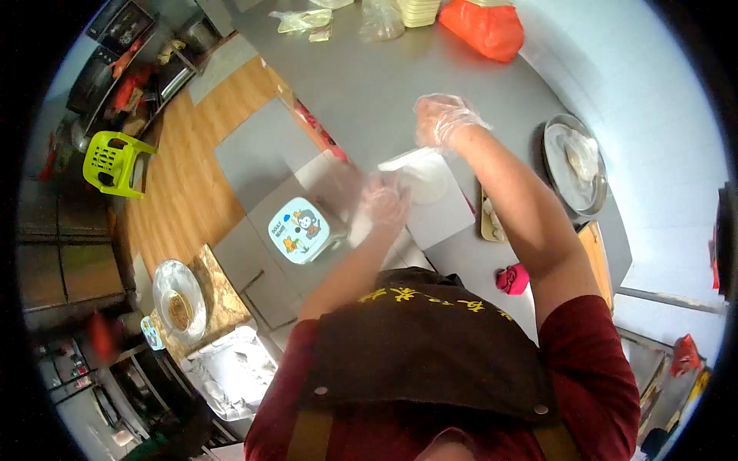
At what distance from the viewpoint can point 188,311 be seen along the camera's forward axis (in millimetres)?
733

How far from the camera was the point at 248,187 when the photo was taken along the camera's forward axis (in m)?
1.353

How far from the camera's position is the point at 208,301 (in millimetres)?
810

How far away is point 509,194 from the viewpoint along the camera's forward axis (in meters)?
0.227

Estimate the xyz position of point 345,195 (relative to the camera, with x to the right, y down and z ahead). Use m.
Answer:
(-0.168, -0.255, 1.284)

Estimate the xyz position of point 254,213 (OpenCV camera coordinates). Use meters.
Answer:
(-0.772, -0.176, 1.358)

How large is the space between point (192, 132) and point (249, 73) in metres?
0.650

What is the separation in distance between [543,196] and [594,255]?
638 mm

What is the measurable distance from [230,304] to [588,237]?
4.405 feet

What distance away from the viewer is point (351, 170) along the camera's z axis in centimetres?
127.6

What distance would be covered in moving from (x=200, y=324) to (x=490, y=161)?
1142 mm

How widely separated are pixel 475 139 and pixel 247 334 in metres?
0.954

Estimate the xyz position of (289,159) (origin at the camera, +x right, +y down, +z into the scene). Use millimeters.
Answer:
(-519, -493, 1288)

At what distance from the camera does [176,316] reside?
0.749 metres

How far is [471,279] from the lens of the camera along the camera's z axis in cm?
61.3

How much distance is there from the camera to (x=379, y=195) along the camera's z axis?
479 mm

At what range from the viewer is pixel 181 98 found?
1362 millimetres

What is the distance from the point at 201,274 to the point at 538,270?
3.613ft
